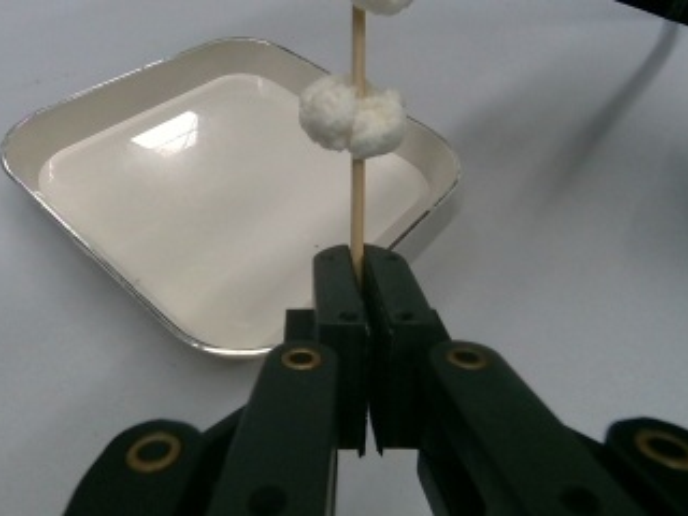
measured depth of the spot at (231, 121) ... 9.0 inches
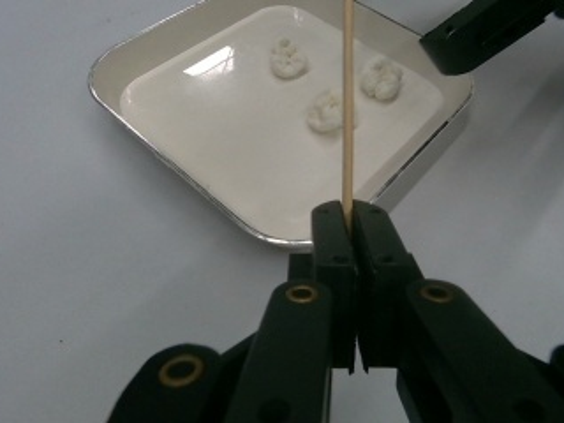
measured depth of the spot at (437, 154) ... 7.4 inches
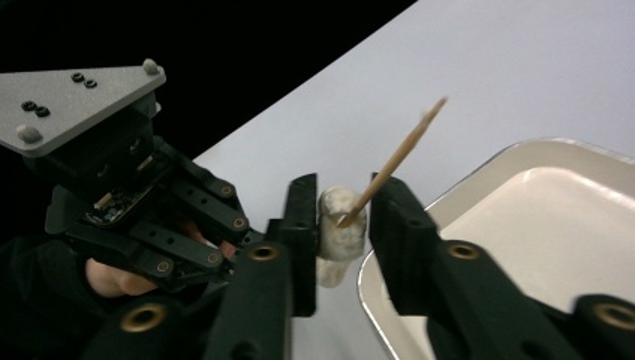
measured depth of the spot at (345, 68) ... 18.2 inches
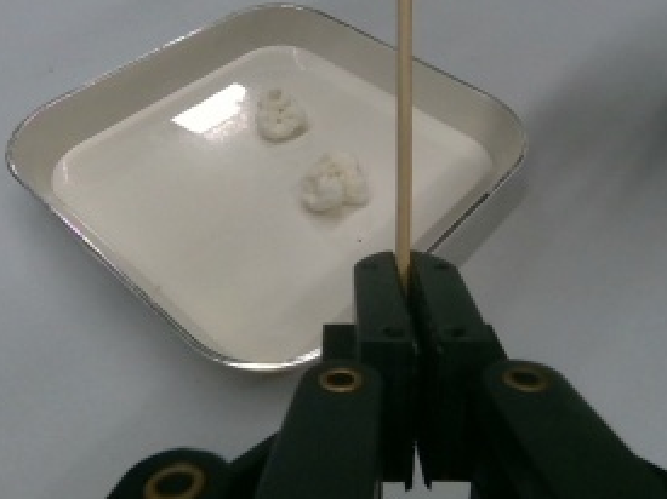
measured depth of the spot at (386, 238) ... 7.4 inches
